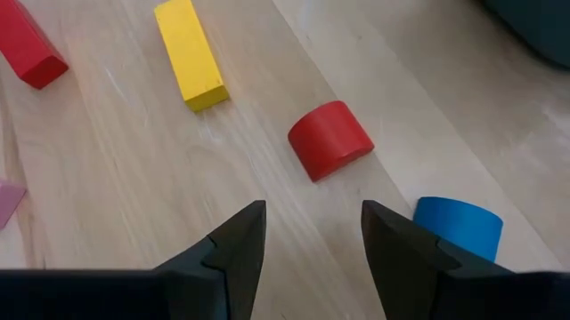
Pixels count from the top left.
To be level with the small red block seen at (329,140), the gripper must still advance 4.0 cm.
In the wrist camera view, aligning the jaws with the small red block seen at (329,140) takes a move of 1.1 cm right and 1.5 cm up.
